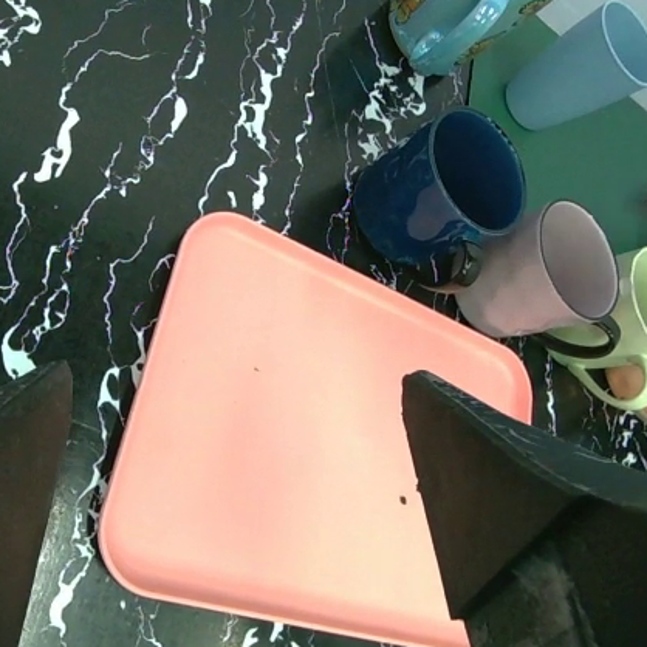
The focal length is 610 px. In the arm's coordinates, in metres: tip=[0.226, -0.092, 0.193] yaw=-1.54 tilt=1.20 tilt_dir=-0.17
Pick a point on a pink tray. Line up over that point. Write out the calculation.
Pink tray: pixel (265, 502)
Spot straight below the gripper: (70, 433)
Gap right in the image ~ 0.114 m
Gap up in the image ~ -0.034 m
Image right, in the arm's axes = (cos(yaw), sin(yaw)) = (cos(-1.54), sin(-1.54)) = (0.031, -1.000)
Image up, in the arm's axes = (-sin(yaw), cos(yaw)) = (1.000, 0.031)
Move = gap right * image right + gap up * image up = 0.114 * (0.031, -1.000) + (-0.034) * (1.000, 0.031) = (-0.030, -0.115) m
Target = tip + move = (0.226, -0.092) + (-0.030, -0.115) = (0.196, -0.207) m
Length of the move = sqrt((-0.030)**2 + (-0.115)**2) = 0.119 m
Lined up before moving (within 0.02 m)? 0.119 >= 0.02, so no
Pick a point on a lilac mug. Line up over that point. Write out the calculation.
Lilac mug: pixel (547, 277)
Spot straight below the gripper: (70, 433)
Gap right in the image ~ 0.282 m
Gap up in the image ~ 0.109 m
Image right, in the arm's axes = (cos(yaw), sin(yaw)) = (cos(-1.54), sin(-1.54)) = (0.031, -1.000)
Image up, in the arm's axes = (-sin(yaw), cos(yaw)) = (1.000, 0.031)
Move = gap right * image right + gap up * image up = 0.282 * (0.031, -1.000) + 0.109 * (1.000, 0.031) = (0.118, -0.279) m
Target = tip + move = (0.226, -0.092) + (0.118, -0.279) = (0.344, -0.371) m
Length of the move = sqrt(0.118**2 + (-0.279)**2) = 0.303 m
Lined up before moving (within 0.02 m)? 0.303 >= 0.02, so no
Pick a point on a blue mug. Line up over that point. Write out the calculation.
Blue mug: pixel (451, 209)
Spot straight below the gripper: (70, 433)
Gap right in the image ~ 0.197 m
Gap up in the image ~ 0.139 m
Image right, in the arm's axes = (cos(yaw), sin(yaw)) = (cos(-1.54), sin(-1.54)) = (0.031, -1.000)
Image up, in the arm's axes = (-sin(yaw), cos(yaw)) = (1.000, 0.031)
Move = gap right * image right + gap up * image up = 0.197 * (0.031, -1.000) + 0.139 * (1.000, 0.031) = (0.145, -0.193) m
Target = tip + move = (0.226, -0.092) + (0.145, -0.193) = (0.371, -0.285) m
Length of the move = sqrt(0.145**2 + (-0.193)**2) = 0.241 m
Lined up before moving (within 0.02 m)? 0.241 >= 0.02, so no
